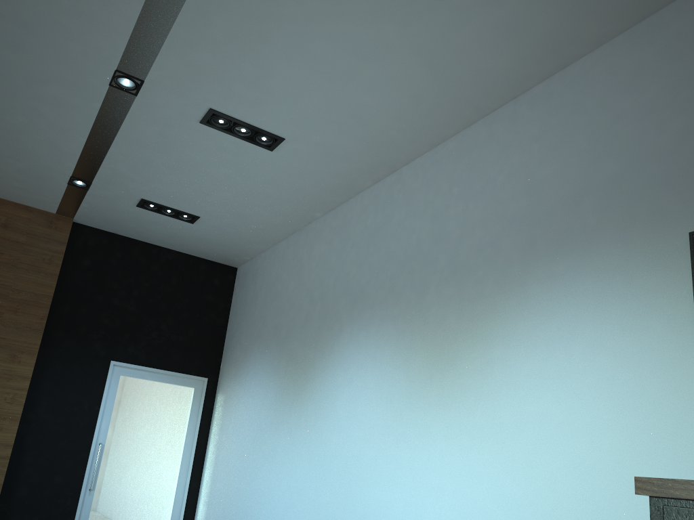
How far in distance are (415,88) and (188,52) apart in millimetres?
1543

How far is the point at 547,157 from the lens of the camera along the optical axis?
12.1ft

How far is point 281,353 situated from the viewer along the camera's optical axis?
20.7 ft

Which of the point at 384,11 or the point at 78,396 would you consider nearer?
the point at 384,11

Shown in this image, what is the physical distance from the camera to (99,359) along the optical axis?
23.1 feet

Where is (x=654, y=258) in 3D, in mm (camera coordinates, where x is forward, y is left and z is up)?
(2909, -1489, 139)

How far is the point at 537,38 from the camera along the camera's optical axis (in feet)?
11.6

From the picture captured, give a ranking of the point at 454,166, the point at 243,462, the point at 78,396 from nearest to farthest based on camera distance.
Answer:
the point at 454,166 < the point at 243,462 < the point at 78,396

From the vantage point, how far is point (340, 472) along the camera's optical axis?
4.79 meters

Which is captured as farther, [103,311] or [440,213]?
[103,311]

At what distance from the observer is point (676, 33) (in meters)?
3.12

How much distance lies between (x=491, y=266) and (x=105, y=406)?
5.09 m

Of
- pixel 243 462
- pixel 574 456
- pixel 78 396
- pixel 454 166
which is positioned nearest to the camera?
pixel 574 456

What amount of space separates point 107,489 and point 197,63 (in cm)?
500

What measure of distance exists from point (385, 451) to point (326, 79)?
8.74ft

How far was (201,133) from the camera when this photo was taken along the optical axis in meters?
4.97

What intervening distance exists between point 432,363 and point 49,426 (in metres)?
4.71

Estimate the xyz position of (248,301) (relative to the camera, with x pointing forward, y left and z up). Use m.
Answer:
(7.54, 1.24, -0.17)

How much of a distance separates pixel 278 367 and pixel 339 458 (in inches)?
65.2

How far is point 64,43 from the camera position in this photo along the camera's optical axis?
4052 millimetres

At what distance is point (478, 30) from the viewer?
11.6 ft

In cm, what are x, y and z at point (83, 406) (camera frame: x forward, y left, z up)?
(685, 300, -136)

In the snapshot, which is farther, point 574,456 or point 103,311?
point 103,311
